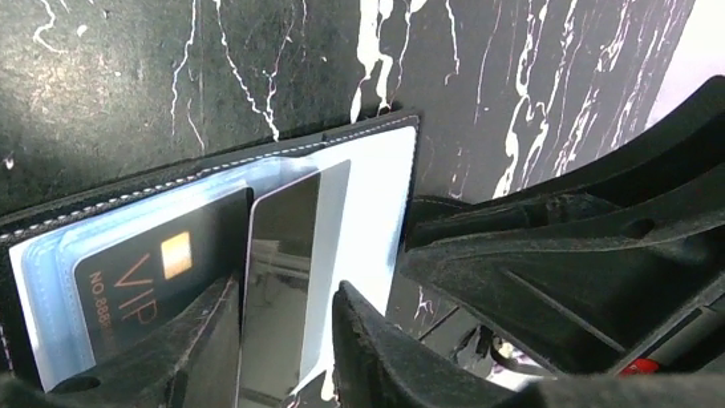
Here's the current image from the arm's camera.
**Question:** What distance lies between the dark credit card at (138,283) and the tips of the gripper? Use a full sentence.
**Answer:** The distance separating the dark credit card at (138,283) from the fingertips is 42 millimetres.

